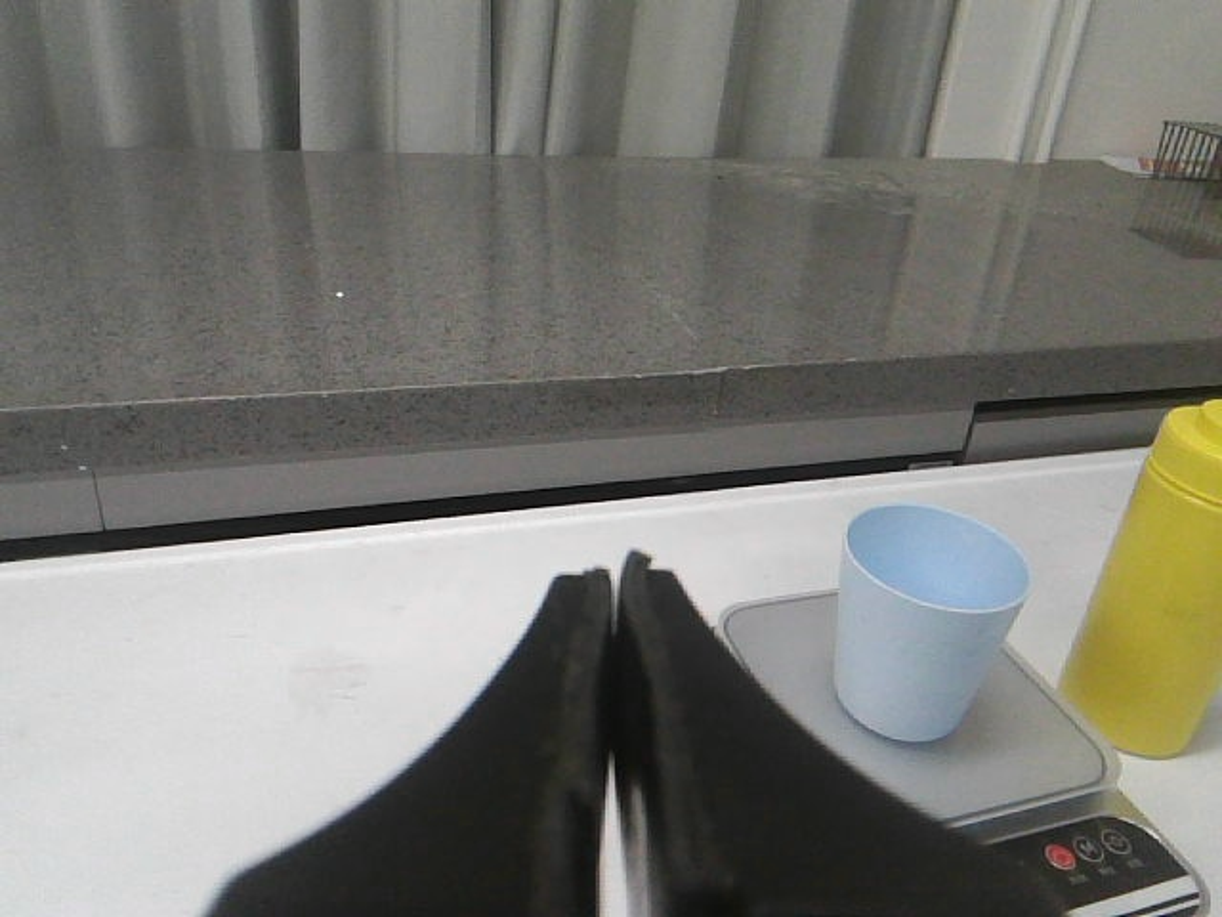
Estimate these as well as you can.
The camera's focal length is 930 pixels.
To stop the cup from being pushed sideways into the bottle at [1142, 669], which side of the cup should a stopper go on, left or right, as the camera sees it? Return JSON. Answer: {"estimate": "right"}
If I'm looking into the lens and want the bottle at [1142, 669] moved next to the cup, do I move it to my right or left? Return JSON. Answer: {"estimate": "right"}
